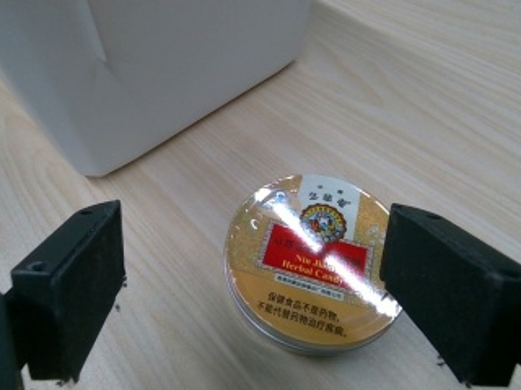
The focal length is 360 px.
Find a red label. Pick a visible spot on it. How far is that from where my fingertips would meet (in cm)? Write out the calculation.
Where the fingertips would meet: at (245, 215), depth ≈ 11.2 cm
Red label: at (331, 264), depth ≈ 13.2 cm
Forward = object depth - fingertip depth = 13.2 - 11.2 = 2.0 cm
Right of the fingertips ≈ 3.4 cm
Down from the fingertips ≈ 1.9 cm
Straight-line distance = √(forward² + right² + down²) = √(2.0² + 3.4² + 1.9²) = 4.4 cm
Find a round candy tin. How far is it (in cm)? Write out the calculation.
Pixel: (308, 225)
Opposite edges: (296, 175), (323, 354)
Size in pixels = √((323 - 296)² + (354 - 175)²) = 181 px
Physical size ≈ 7.1 cm
Distance from the camera = focal length × physical size / size in pixels = 360 × 7.1 / 181 = 14.1 cm
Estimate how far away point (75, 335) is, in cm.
6.9
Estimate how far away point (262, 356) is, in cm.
13.8
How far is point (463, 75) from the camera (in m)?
0.222
